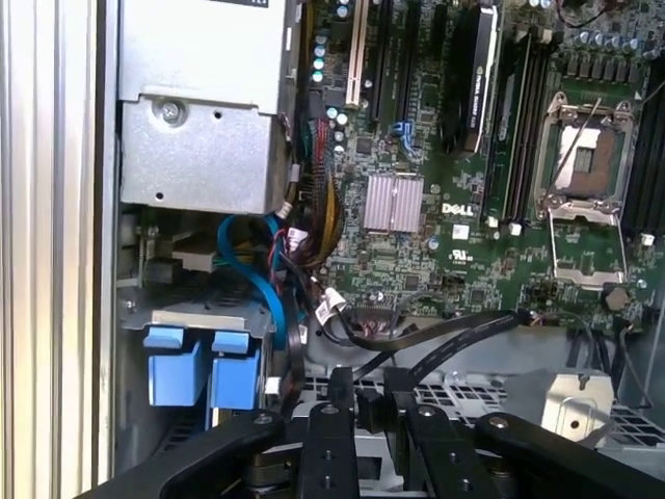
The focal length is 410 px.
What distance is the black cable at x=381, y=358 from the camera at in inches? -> 13.2 in
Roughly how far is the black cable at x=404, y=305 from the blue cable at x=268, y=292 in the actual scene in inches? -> 5.6 in
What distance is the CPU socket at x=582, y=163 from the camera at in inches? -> 13.1 in
